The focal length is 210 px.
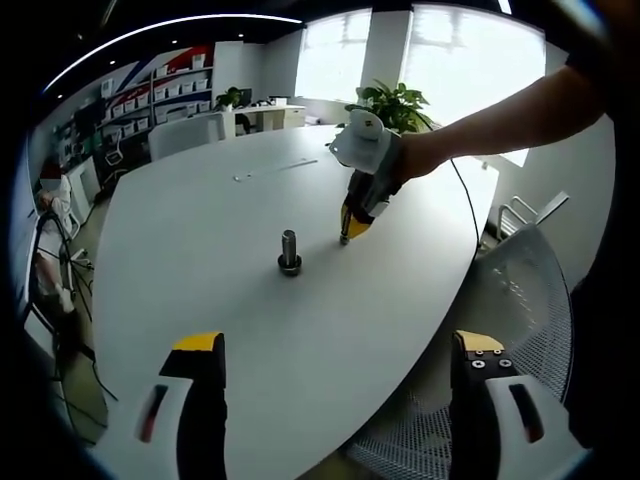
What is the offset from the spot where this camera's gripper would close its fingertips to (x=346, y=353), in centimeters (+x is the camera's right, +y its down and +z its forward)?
(1.4, 6.5, 10.4)

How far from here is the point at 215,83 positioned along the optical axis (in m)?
3.210

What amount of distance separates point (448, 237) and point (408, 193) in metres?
0.206

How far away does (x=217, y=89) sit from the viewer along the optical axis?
3339mm

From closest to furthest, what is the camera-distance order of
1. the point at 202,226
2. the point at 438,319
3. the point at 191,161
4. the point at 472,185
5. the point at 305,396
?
the point at 305,396, the point at 438,319, the point at 202,226, the point at 191,161, the point at 472,185

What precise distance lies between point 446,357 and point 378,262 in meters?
0.185

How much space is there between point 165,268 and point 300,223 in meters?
0.265

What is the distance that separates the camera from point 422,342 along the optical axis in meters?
0.234

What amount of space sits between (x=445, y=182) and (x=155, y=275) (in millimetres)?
924

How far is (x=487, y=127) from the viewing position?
0.628ft

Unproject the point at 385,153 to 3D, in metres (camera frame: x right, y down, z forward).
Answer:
(0.067, -0.112, 0.237)

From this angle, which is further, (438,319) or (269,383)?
(438,319)

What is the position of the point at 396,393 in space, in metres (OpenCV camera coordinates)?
(0.072, 0.163, 0.183)

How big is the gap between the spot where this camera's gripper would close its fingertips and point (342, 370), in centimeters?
11.8

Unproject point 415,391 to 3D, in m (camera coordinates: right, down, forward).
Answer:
(0.095, 0.165, 0.184)

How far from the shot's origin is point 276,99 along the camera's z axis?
3.083 m

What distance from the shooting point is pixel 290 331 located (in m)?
0.234

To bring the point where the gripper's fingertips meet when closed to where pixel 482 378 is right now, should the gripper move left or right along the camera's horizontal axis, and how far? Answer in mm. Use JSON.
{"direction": "right", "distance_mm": 59}

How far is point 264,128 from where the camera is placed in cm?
300.6

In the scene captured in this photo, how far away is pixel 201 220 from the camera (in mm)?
380

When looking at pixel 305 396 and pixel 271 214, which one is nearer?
pixel 305 396

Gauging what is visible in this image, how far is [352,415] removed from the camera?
163mm

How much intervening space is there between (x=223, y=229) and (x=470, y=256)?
1.648ft

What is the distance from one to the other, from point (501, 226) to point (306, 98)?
13.031 ft

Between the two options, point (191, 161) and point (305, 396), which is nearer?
point (305, 396)

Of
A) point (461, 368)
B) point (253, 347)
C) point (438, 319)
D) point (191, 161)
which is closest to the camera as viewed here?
point (461, 368)

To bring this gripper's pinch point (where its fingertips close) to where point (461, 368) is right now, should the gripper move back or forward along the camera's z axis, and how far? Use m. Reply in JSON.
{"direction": "back", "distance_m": 0.045}
